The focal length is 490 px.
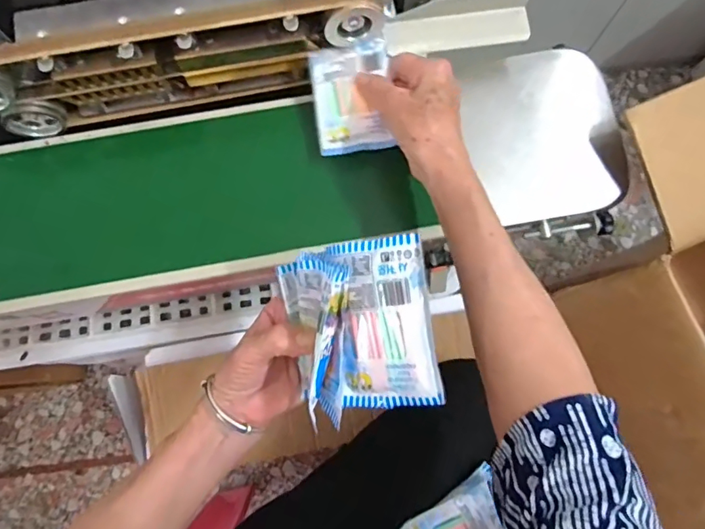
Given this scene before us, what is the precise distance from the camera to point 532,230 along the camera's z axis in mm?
459

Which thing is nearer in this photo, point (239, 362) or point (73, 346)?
point (239, 362)

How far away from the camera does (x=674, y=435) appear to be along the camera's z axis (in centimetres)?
43.0

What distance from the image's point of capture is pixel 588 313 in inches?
18.04

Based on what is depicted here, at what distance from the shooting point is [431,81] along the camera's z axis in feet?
1.172

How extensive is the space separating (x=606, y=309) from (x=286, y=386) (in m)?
0.294

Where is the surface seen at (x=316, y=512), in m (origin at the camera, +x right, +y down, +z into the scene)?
(-0.032, 0.216, 0.430)

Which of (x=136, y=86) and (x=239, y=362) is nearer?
(x=239, y=362)

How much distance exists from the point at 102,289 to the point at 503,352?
1.089 ft

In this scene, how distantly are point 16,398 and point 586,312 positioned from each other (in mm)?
886

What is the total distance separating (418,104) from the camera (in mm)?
347

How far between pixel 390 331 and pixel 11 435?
82.5 centimetres

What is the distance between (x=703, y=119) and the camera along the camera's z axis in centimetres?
40.5

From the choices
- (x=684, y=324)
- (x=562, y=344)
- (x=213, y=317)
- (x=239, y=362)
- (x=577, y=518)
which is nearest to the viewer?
(x=577, y=518)

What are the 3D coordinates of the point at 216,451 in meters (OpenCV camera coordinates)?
(-0.102, 0.140, 0.370)

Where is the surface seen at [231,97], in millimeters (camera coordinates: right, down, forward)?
(-113, -156, 461)

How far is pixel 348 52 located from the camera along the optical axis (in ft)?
1.361

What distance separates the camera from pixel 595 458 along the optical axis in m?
0.259

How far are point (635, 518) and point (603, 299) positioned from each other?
9.48 inches

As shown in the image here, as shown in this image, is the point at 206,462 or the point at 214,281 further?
the point at 214,281

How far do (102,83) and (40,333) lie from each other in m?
0.316

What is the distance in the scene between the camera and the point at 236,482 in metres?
0.803

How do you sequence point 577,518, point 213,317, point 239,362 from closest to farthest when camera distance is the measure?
point 577,518, point 239,362, point 213,317
